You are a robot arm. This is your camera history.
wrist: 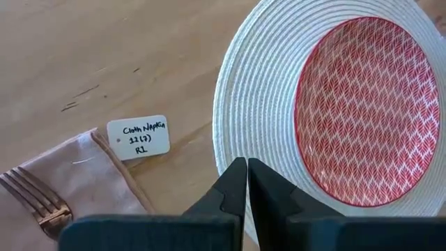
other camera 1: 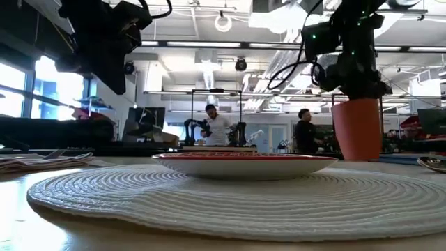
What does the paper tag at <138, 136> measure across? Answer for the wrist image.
roughly 0.036 metres

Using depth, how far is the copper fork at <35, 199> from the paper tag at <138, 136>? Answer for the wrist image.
roughly 0.094 metres

